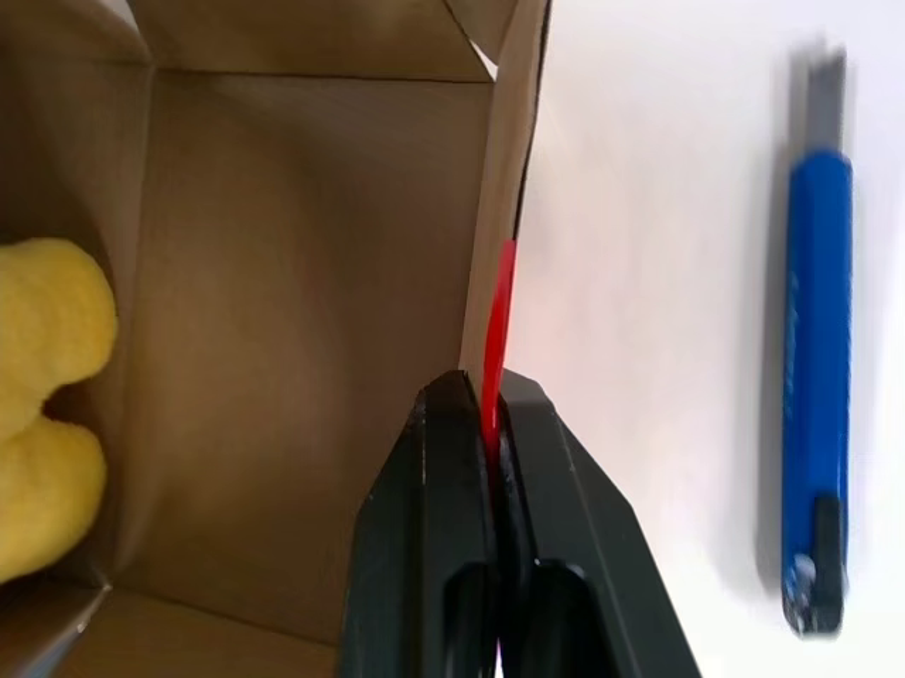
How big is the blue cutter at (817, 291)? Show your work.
True size ≈ 14.9 cm
Edge pixels: (811, 636), (822, 61)
Apparent size = √((822 - 811)² + (636 - 61)²) = 575 px
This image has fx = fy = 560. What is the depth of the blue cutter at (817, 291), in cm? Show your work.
Distance from the camera = focal length · true size / apparent size = 560 · 14.9 / 575 = 14.5 cm
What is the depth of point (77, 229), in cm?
16.0
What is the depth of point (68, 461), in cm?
14.0
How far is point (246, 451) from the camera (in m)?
0.15
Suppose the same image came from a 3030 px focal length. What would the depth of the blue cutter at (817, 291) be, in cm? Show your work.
Distance from the camera = focal length · true size / apparent size = 3030 · 14.9 / 575 = 78.5 cm
